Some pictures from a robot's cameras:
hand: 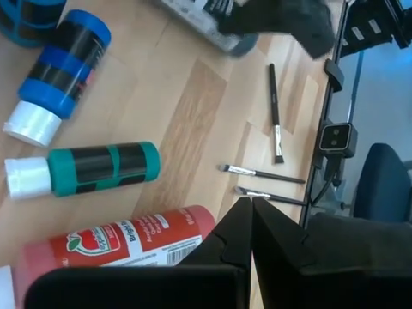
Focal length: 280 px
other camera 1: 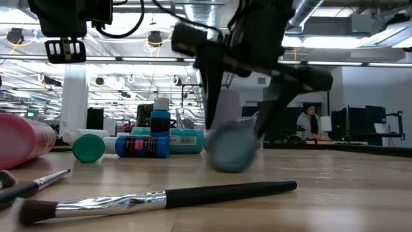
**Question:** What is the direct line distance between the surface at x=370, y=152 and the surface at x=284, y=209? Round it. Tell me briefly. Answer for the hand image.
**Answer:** Around 1.22 metres.

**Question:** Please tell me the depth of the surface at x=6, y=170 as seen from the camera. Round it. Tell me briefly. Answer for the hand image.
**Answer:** 0.18 metres, roughly.

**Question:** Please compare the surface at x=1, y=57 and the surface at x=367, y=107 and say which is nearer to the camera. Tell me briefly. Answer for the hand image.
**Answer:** The surface at x=1, y=57 sits closer.

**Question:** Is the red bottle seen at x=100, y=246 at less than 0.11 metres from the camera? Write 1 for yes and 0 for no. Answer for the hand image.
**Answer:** 0

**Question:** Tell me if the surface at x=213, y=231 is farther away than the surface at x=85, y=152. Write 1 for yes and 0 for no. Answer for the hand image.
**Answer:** 0

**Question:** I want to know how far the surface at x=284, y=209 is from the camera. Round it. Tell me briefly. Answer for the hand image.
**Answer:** Around 0.36 metres.

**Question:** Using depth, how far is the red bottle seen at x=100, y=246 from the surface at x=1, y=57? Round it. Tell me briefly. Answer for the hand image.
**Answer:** About 0.15 metres.

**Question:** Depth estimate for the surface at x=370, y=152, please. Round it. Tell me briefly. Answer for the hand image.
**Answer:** It's roughly 1.34 metres from the lens.

